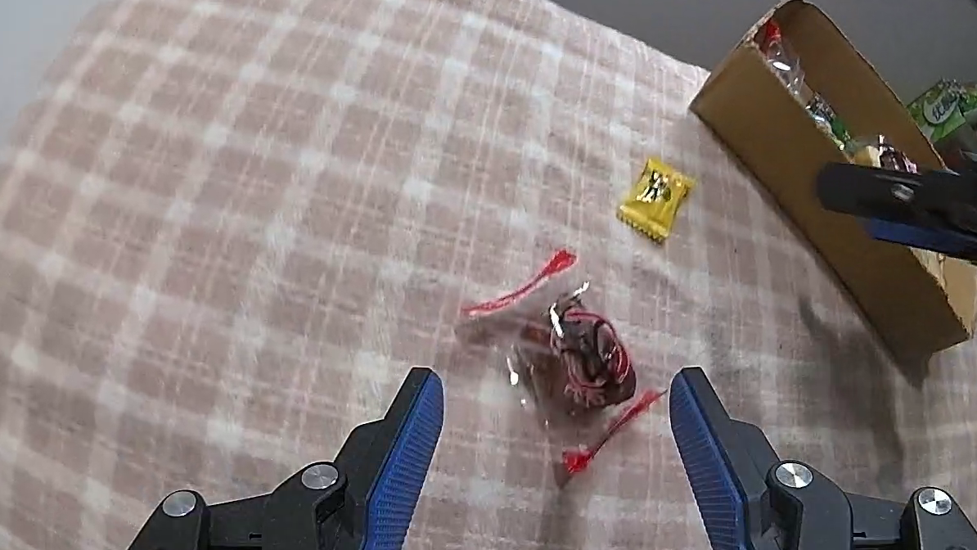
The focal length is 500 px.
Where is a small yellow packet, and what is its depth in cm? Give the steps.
Location: (655, 200)
Edge pixels: (632, 186), (677, 213)
Span in pixels = √((677 − 632)² + (213 − 186)²) = 52 px
True span ≈ 2.7 cm
Depth = focal length × true span ÷ span in pixels = 500 × 2.7 ÷ 52 = 26.0 cm
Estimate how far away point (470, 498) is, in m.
0.165
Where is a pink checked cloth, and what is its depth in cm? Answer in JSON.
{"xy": [240, 163], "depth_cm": 17.9}
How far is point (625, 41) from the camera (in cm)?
31.4
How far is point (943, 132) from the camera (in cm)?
75.1
